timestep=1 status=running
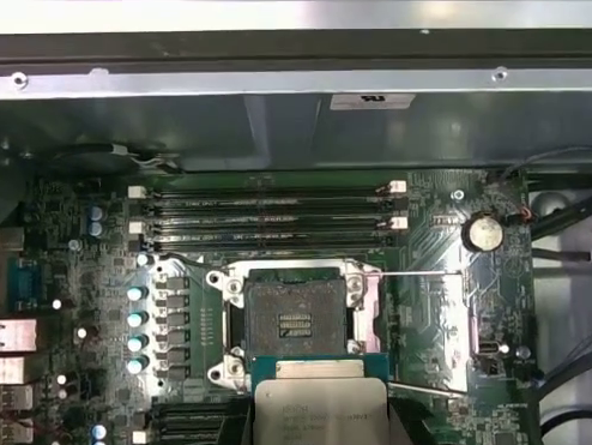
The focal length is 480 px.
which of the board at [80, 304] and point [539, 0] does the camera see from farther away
point [539, 0]
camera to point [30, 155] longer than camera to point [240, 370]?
no
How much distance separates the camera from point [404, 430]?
131 mm
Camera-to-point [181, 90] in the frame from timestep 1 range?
136 mm
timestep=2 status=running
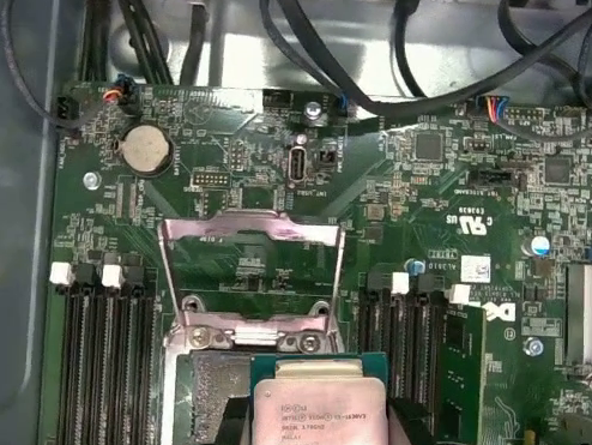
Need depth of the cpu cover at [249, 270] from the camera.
205 mm
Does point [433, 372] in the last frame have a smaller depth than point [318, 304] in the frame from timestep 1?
yes
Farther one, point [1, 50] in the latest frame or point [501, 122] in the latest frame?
point [501, 122] in the latest frame
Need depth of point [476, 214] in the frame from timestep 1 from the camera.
283 mm
